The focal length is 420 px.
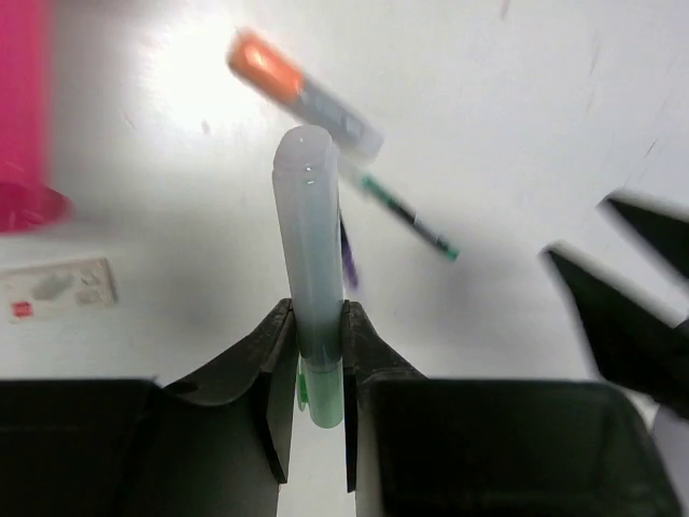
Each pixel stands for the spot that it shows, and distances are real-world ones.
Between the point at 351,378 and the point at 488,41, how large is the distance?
342 mm

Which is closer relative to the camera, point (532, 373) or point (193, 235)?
point (193, 235)

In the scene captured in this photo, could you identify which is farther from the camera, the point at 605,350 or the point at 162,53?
the point at 162,53

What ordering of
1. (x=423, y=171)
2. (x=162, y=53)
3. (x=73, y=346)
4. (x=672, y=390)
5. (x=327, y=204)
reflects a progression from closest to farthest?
1. (x=327, y=204)
2. (x=672, y=390)
3. (x=162, y=53)
4. (x=73, y=346)
5. (x=423, y=171)

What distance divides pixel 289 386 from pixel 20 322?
24.0 cm

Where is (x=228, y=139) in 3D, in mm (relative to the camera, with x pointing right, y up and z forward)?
(-71, 81, 279)

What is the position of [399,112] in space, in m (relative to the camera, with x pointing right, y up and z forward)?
(0.048, 0.114, 0.320)

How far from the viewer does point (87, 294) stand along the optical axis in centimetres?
25.5

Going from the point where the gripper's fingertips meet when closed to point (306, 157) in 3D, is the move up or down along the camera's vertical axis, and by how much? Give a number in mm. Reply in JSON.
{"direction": "up", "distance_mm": 40}

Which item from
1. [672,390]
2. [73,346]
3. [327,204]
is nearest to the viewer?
[327,204]

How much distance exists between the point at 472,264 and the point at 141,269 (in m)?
0.273

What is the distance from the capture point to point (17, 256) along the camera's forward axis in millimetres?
250

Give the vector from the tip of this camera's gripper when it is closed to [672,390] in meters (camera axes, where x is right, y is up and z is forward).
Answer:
(0.153, -0.039, 0.034)

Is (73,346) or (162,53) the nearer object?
(162,53)

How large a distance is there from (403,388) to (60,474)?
26 mm

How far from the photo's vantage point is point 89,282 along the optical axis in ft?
0.835

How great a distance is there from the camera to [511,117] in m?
0.360

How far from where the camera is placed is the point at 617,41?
384mm

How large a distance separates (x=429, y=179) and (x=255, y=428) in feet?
0.997

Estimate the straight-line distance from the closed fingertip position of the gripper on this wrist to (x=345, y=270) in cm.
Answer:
18.4

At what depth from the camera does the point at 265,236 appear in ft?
1.000

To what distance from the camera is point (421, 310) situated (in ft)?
1.229

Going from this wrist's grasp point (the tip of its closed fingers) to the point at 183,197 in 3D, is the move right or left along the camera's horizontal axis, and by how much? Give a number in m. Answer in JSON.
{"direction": "left", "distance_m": 0.095}

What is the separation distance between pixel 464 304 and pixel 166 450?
376 mm

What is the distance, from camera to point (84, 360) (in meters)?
0.280

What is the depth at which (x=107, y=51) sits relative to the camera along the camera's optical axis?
24.1 cm

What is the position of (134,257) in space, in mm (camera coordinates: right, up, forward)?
(-132, 3, 275)
